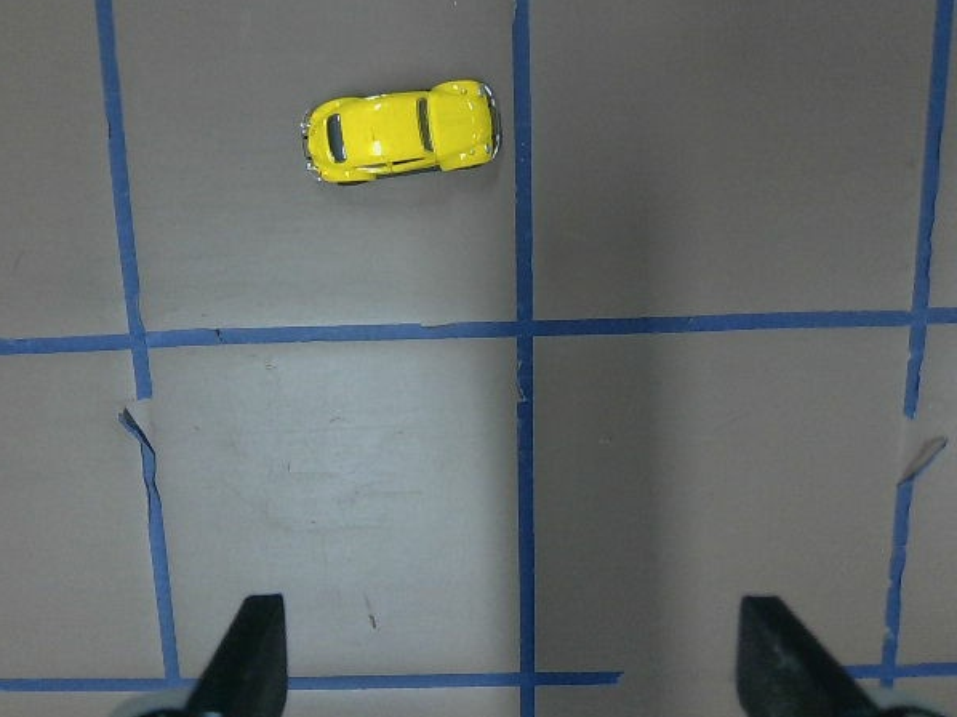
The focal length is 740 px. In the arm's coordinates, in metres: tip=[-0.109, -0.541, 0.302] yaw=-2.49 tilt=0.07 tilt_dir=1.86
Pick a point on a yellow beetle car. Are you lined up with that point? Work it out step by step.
Yellow beetle car: pixel (439, 128)
Where the gripper would land: (480, 356)
Offset right in the image ≈ -0.022 m
Offset up in the image ≈ 0.134 m
Image right, in the arm's axes = (cos(yaw), sin(yaw)) = (cos(-2.49), sin(-2.49)) = (-0.795, -0.606)
Image up, in the arm's axes = (-sin(yaw), cos(yaw)) = (0.606, -0.795)
Move = offset right × image right + offset up × image up = -0.022 × (-0.795, -0.606) + 0.134 × (0.606, -0.795) = (0.099, -0.093) m
New position = tip + move = (-0.109, -0.541) + (0.099, -0.093) = (-0.010, -0.634) m
Length of the move = √(0.099² + (-0.093)²) = 0.136 m
Lined up (within 0.02 m)? 0.136 ≥ 0.02, so no
